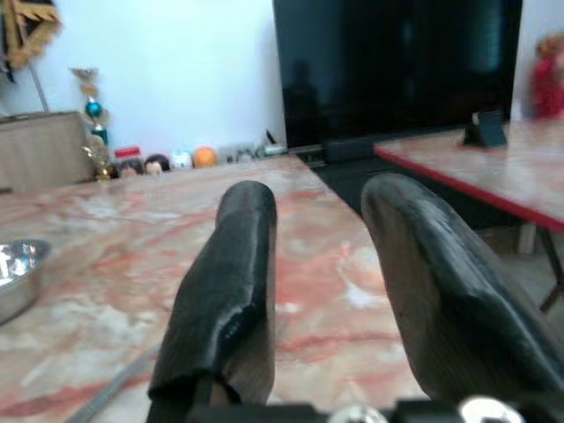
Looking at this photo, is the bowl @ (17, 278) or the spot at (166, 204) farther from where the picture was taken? The spot at (166, 204)
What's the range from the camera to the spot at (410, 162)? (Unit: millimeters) 882 mm
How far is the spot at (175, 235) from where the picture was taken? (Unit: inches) 19.9 in
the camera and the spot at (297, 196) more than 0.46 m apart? Yes
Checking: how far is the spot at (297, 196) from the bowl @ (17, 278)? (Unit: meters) 0.428 m
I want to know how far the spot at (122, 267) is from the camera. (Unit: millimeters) 418 mm
